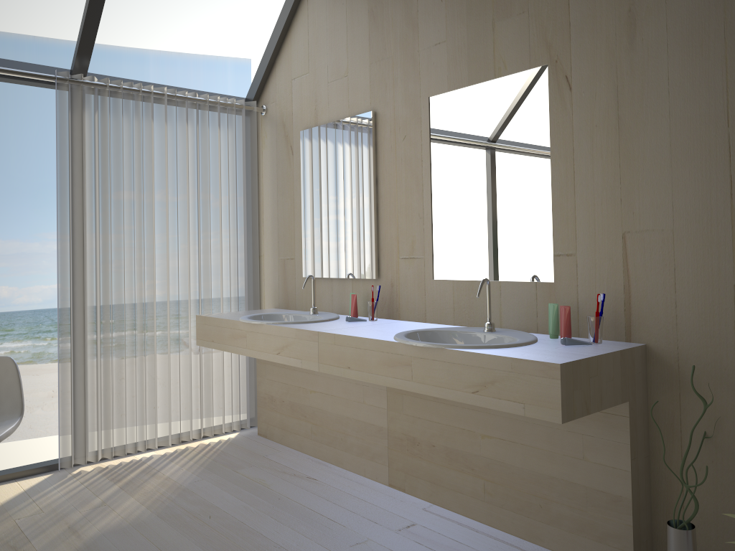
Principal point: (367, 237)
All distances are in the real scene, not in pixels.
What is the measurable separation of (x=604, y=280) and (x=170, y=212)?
2469mm

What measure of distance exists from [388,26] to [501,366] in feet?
6.34

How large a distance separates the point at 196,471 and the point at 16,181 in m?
11.0

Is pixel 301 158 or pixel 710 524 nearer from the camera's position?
pixel 710 524

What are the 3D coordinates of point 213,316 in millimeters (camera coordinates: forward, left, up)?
(3565, 864, -445)

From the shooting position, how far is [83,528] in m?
2.62

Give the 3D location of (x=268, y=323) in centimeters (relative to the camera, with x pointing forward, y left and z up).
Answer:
(311, 49, -42)

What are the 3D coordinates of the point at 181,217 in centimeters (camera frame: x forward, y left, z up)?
(377, 110, 12)

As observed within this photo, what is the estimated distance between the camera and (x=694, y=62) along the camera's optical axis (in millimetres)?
2088

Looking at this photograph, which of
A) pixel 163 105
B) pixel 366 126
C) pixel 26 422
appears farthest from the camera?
pixel 26 422

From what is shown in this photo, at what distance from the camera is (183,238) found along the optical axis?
3763mm

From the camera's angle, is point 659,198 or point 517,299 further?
point 517,299

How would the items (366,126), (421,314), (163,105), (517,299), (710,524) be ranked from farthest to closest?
1. (163,105)
2. (366,126)
3. (421,314)
4. (517,299)
5. (710,524)

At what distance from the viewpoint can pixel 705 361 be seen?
206 centimetres

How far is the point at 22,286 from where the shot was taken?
483 inches

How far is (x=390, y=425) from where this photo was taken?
3.01 m

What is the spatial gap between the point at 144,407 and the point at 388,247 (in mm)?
1651

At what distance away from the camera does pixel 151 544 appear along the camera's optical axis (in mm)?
2465

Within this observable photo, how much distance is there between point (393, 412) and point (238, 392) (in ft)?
4.31

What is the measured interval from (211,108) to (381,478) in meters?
2.37

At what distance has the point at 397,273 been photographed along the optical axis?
317cm

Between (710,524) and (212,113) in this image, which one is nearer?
(710,524)

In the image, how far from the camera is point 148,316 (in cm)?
362
